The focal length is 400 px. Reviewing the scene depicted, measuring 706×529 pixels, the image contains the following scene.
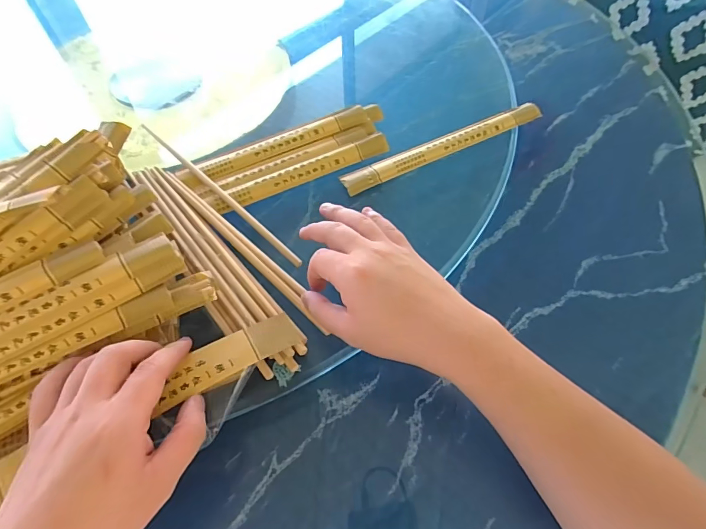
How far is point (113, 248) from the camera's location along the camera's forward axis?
0.314 m

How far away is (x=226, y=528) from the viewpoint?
30.0 cm

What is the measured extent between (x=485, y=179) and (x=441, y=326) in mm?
235

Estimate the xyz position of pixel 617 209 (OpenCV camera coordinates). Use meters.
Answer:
(0.302, -0.062, 0.461)

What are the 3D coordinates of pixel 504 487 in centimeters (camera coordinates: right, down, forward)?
(11.8, 17.4, 31.2)

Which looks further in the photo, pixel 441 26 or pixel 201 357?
pixel 441 26

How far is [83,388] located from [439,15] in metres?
0.696

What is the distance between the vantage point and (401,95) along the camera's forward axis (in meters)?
0.544

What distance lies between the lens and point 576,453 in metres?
0.251

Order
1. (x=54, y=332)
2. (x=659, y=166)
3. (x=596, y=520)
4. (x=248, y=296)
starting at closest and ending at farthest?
(x=596, y=520)
(x=54, y=332)
(x=248, y=296)
(x=659, y=166)

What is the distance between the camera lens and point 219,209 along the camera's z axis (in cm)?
41.1

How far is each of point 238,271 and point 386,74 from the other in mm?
375

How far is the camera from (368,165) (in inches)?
17.70

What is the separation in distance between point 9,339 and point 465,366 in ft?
1.024

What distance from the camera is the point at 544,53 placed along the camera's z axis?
63.4cm

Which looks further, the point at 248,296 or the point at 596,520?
the point at 248,296

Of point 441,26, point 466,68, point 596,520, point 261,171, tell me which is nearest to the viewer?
point 596,520

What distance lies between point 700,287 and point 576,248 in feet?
0.384

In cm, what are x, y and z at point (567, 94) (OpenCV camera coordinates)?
(30.5, -24.2, 57.5)

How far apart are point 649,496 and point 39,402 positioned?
1.257 ft

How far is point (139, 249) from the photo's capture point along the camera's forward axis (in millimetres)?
311

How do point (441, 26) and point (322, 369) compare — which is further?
point (441, 26)

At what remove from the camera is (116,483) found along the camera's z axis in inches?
8.75
